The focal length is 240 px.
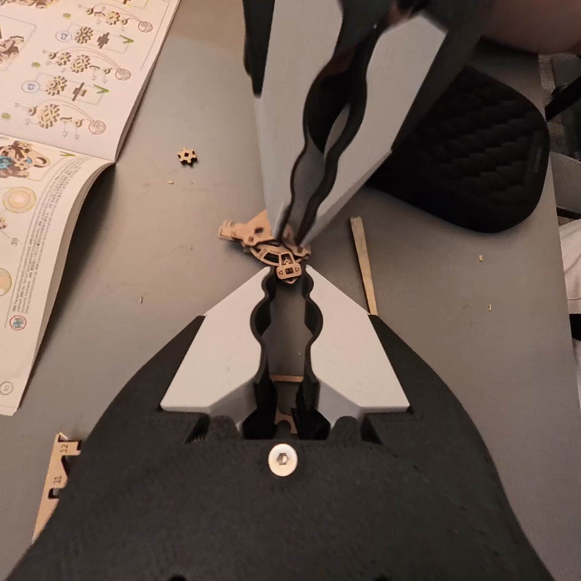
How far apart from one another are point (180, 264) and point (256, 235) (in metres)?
0.050

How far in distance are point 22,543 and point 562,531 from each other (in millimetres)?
292

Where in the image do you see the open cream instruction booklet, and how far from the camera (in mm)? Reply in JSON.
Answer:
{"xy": [62, 126], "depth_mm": 154}

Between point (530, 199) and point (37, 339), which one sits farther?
point (530, 199)

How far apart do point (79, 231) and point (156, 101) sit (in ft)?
0.343

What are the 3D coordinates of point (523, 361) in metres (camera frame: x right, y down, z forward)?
(0.160, 0.049, 0.167)

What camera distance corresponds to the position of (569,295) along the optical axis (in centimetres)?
22.3

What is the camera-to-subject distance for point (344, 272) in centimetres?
16.3

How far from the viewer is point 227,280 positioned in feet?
0.497

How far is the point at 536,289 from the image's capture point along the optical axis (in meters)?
0.180

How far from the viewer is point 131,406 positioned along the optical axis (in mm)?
64

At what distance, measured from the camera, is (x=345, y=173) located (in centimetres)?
11.8

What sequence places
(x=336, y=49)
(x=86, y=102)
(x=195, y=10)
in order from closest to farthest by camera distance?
(x=336, y=49), (x=86, y=102), (x=195, y=10)

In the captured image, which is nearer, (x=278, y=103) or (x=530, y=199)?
(x=278, y=103)

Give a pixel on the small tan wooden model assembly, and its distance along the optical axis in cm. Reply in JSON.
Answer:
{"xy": [277, 251], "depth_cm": 14.4}

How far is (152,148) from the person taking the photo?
162mm

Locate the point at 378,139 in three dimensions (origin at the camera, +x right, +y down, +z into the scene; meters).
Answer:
(0.040, -0.069, 0.112)

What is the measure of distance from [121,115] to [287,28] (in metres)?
0.133

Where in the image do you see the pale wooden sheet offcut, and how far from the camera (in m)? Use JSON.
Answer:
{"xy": [60, 464], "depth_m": 0.115}

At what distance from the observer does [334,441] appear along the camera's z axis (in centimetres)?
5.6
